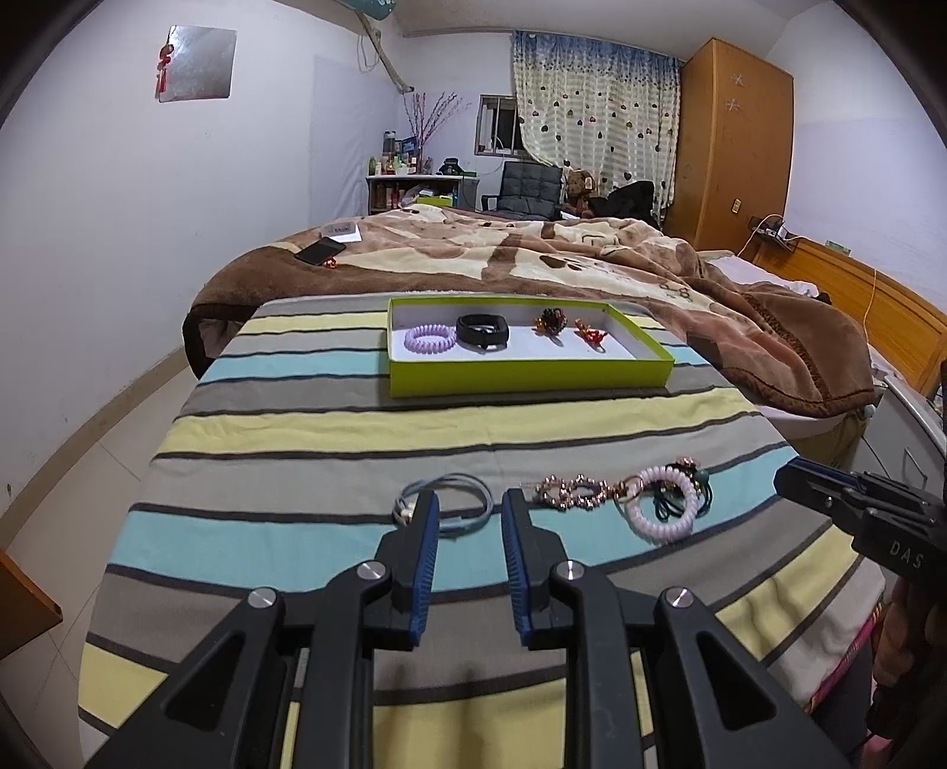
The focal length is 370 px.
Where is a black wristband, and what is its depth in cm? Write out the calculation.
Pixel: (481, 332)
Endpoints: (456, 331), (508, 331)
Size in the image = 508 - 456 = 52 px
Actual size ≈ 5.3 cm
Depth = focal length · actual size / size in the image = 370 · 5.3 / 52 = 37.7 cm
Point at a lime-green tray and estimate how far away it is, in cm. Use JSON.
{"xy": [534, 364], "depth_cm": 29.4}
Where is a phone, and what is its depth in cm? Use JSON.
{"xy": [324, 249], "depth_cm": 85.4}
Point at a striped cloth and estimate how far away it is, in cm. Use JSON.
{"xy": [281, 468], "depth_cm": 21.6}
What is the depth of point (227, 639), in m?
0.050
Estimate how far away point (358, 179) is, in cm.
212.6
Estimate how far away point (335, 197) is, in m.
1.969
